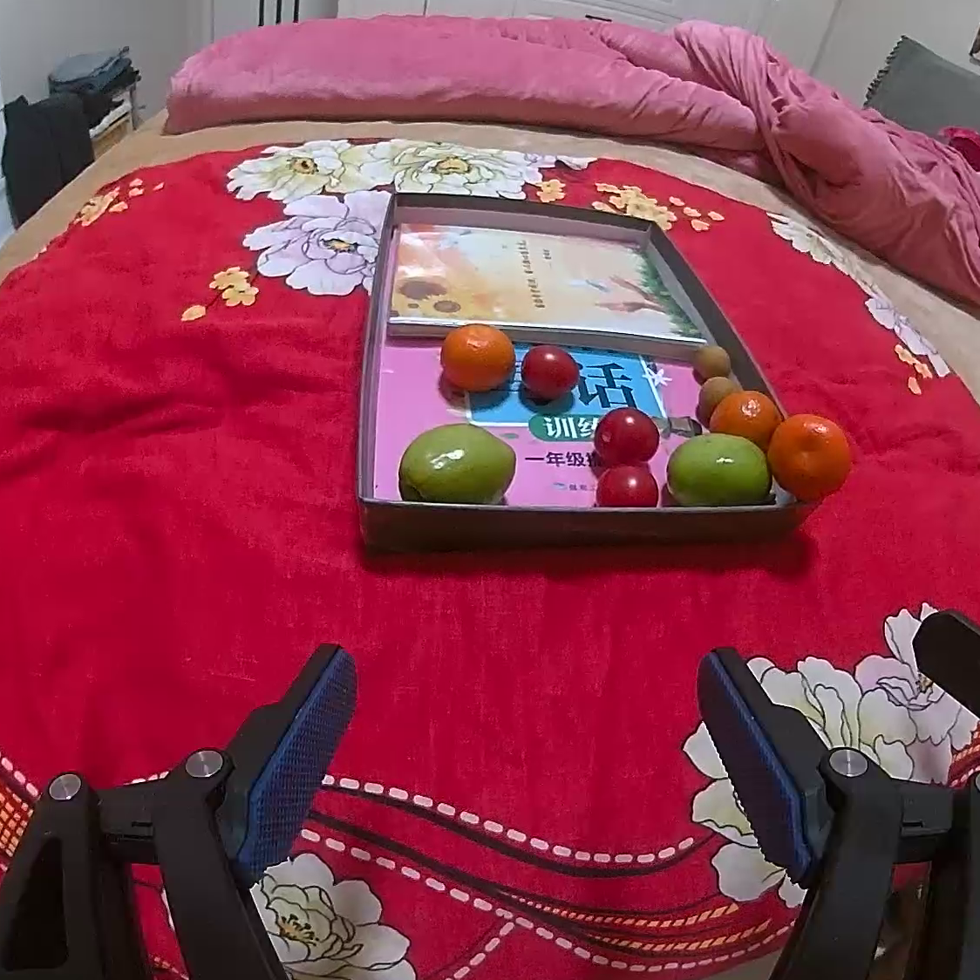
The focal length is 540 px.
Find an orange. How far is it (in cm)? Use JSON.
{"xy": [806, 454], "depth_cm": 22.4}
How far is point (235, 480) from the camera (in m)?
0.225
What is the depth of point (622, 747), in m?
0.195
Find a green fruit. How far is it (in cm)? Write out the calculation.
Location: (453, 462)
Endpoints: (401, 461), (515, 465)
Apparent size = sqrt((515 - 401)**2 + (465 - 461)**2) = 114 px
Real size ~ 4.7 cm
Depth = focal length * real size / apparent size = 540 * 4.7 / 114 = 22.3 cm
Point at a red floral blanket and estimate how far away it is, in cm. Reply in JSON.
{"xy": [119, 553], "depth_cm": 18.7}
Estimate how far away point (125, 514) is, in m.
0.197
